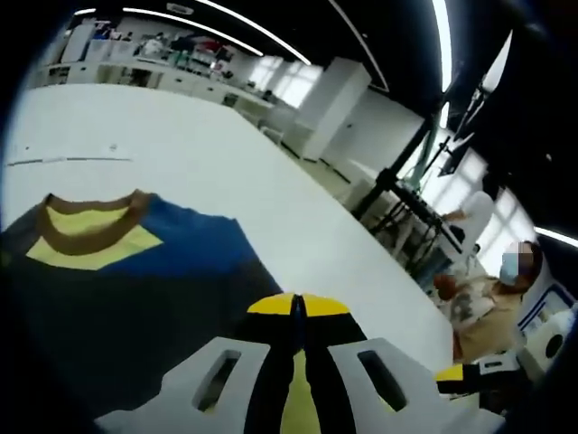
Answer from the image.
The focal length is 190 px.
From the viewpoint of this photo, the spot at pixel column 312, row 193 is 434 millimeters away.
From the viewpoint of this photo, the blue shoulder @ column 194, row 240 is 158 millimeters away.
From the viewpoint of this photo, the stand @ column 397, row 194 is 566 millimeters away.
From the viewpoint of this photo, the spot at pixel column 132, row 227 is 121 millimeters away.
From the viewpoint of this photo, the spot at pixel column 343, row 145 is 4573 millimeters away.
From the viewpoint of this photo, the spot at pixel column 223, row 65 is 3711 millimeters away.
